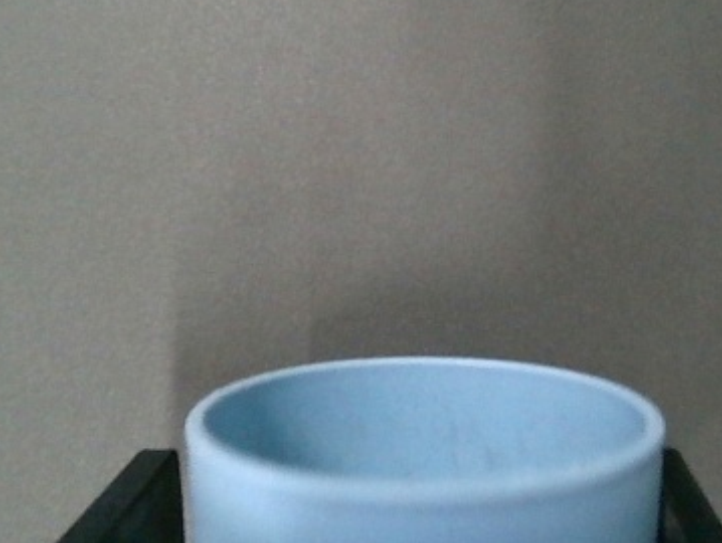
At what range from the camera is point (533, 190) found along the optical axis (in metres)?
0.169

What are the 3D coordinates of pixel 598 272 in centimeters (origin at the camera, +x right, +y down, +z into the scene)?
(5.2, 0.0, 16.7)

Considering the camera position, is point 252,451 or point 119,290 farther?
point 119,290

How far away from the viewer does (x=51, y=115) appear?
7.15 inches

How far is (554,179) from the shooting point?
6.62 inches

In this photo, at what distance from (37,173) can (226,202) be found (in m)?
0.044

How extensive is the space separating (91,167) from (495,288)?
0.094 meters

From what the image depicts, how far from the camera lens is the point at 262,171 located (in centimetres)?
17.6

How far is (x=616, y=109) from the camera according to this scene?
167 millimetres

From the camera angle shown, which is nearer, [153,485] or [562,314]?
[153,485]

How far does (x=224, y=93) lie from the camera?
0.177 meters

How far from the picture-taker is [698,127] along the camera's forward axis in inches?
6.48

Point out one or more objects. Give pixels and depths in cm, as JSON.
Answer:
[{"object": "cup", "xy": [425, 523], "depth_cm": 10.9}]

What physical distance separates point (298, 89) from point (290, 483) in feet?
0.307

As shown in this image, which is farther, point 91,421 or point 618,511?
point 91,421

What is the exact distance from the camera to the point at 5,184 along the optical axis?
0.183 meters

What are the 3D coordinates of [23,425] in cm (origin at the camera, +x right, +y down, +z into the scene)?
(-7.3, 3.3, 18.1)

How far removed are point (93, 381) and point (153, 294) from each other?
0.90 inches
